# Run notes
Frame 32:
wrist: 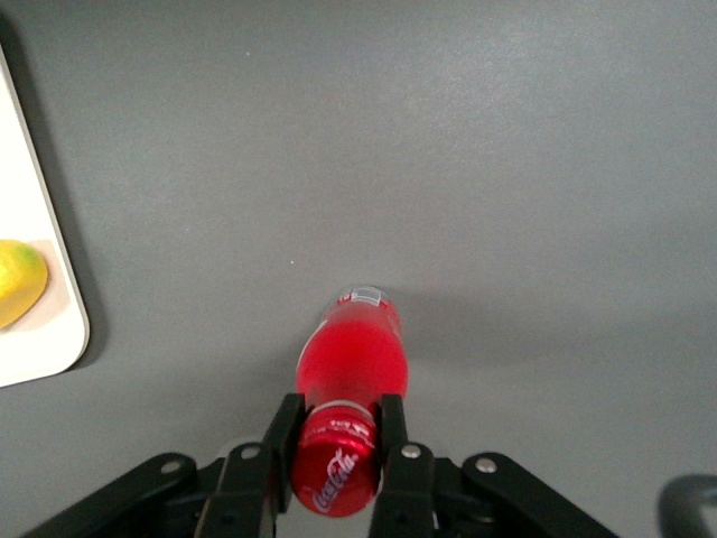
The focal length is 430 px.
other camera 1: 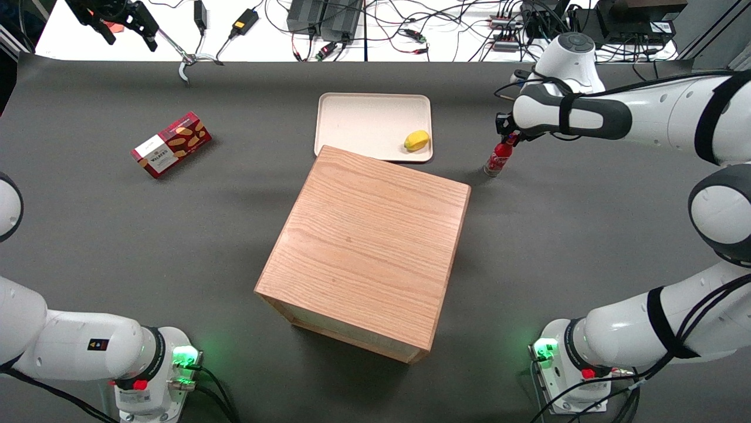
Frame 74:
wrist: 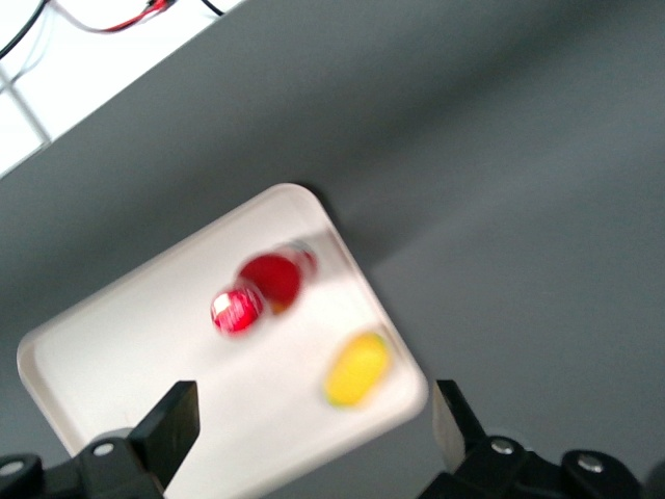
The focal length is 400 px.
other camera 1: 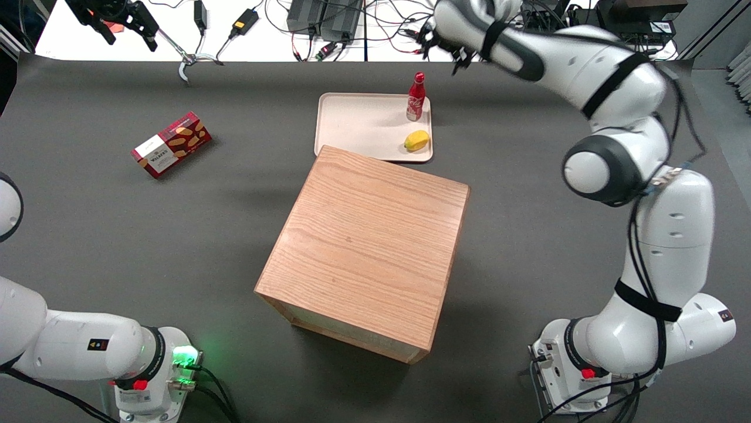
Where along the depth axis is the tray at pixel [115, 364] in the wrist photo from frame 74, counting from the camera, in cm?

Estimated at 42.5 centimeters.

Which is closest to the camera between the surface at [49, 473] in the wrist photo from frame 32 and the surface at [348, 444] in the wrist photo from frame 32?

The surface at [348, 444] in the wrist photo from frame 32 is the nearer one.

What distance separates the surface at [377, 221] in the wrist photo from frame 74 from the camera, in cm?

40.1 centimeters.

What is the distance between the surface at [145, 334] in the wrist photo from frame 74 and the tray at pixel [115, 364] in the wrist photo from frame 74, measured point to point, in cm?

Roughly 4.9 centimeters.

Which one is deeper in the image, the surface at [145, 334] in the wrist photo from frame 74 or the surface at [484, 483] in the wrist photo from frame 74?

My answer is the surface at [145, 334] in the wrist photo from frame 74.

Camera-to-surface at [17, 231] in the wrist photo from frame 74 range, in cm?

Roughly 41.7 centimeters from the viewpoint.

